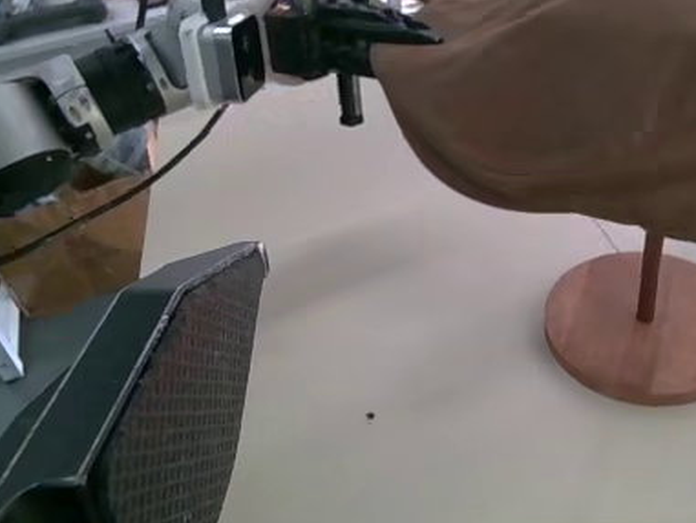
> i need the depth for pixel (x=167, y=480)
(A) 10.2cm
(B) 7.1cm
(B)
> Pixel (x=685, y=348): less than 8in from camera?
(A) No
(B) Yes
(A)
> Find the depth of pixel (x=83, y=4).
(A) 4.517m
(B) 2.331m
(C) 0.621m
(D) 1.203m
(D)
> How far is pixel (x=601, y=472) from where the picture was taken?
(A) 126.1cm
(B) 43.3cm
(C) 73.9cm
(B)
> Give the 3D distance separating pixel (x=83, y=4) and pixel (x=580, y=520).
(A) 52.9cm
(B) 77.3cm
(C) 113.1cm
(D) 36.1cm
(C)
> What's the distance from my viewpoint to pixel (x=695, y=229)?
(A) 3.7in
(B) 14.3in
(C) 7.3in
(B)
